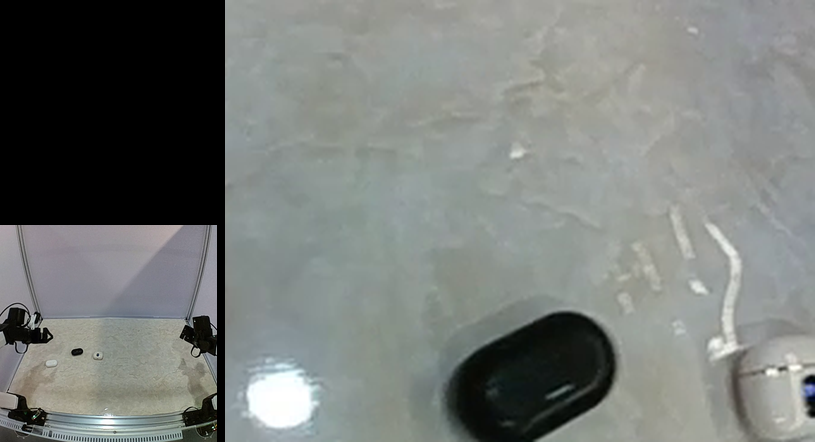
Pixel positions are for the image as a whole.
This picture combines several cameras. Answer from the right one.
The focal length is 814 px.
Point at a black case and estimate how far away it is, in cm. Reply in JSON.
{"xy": [529, 381], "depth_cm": 28.9}
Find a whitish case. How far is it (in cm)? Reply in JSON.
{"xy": [792, 390], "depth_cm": 32.2}
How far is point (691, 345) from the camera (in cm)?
34.0
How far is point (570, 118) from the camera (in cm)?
35.5
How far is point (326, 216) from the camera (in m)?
0.31
